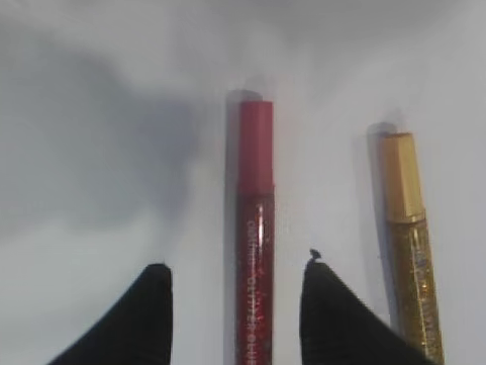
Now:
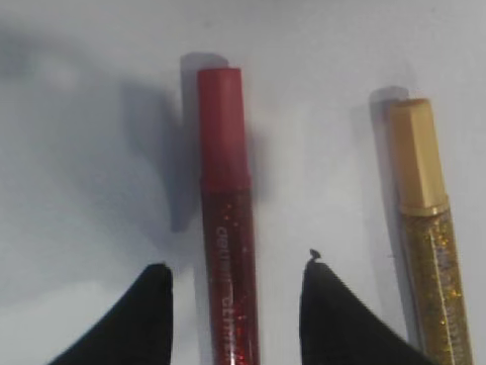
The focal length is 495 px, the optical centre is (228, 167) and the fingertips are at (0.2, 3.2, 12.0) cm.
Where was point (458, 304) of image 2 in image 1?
[430, 296]
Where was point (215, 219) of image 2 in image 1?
[246, 215]
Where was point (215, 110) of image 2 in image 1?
[253, 132]
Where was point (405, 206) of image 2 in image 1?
[391, 215]
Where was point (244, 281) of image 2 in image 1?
[265, 265]
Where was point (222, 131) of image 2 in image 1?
[257, 148]
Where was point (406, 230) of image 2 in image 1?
[391, 233]
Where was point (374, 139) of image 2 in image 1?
[369, 161]
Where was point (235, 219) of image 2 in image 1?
[262, 216]
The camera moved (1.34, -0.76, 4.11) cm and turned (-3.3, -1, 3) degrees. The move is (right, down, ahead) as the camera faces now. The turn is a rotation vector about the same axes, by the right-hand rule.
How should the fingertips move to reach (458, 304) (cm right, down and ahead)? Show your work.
In image 1: (430, 296)
Lens distortion: small
Without the rotation = (430, 296) rotated by (3.3, 1, -3) degrees = (443, 256)
Disparity in y = 256 - 304 = -48 px
Pixels from centre = 256 - 167 = 89 px
Depth = (focal length × move down - pixels from centre × move ahead) / disparity = (495 × (-0.76) - 89 × 4.11) / (-48) = (-376.2 - 365.79) / (-48) = -741.99 / (-48) = 15.5 cm
Right of the camera = (x - centre x) × depth / focal length = (458 - 228) × 15.5 / 495 = 7.2 cm
Down from the camera = (y - centre y) × depth / focal length = (304 - 167) × 15.5 / 495 = 4.3 cm
From the fingertips = (right, down, depth) - fingertips = (7.2, 4.3, 15.5) - (0.2, 3.2, 12.0) = (7.0, 1.1, 3.5) cm
Would the fingertips close on that exact spot? no
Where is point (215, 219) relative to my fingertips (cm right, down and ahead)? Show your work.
In image 1: (246, 215)
Lens distortion: small
Without the rotation = (246, 215) rotated by (3.3, 1, -3) degrees = (256, 185)
Disparity in x = 256 - 215 = 41 px
Pixels from centre = 256 - 228 = 28 px
Depth = (focal length × move right - pixels from centre × move ahead) / disparity = (495 × 1.34 - 28 × 4.11) / 41 = (663.3 - 115.08) / 41 = 548.22 / 41 = 13.4 cm
Right of the camera = (x - centre x) × depth / focal length = (215 - 228) × 13.4 / 495 = -0.4 cm
Down from the camera = (y - centre y) × depth / focal length = (219 - 167) × 13.4 / 495 = 1.4 cm
From the fingertips = (right, down, depth) - fingertips = (-0.4, 1.4, 13.4) - (0.2, 3.2, 12.0) = (-0.6, -1.8, 1.4) cm
Would the fingertips close on that exact spot? no
